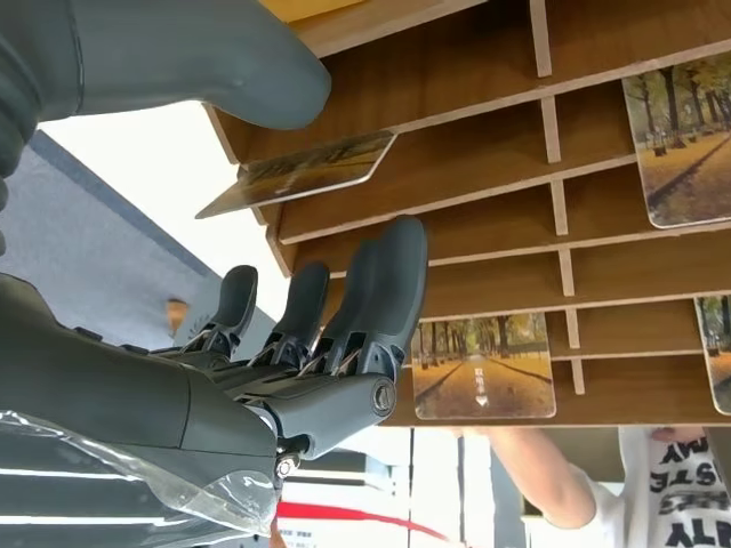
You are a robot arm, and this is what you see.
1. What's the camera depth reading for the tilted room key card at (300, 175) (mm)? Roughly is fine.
140 millimetres
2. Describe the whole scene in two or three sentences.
A dark grey robotic hand reaches toward a brown wooden rack divided into rows of compartments. Several cards printed with an autumn tree-lined path sit in the rack, one of them jutting out at an angle. Part of a person in a white shirt with black lettering is visible at the lower right.
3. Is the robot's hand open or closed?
The hand is open, with its fingers extended.
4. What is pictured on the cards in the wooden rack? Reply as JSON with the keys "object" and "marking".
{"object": "cards in the wooden rack", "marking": "printed photo of a path lined with trees and yellow-orange autumn leaves"}
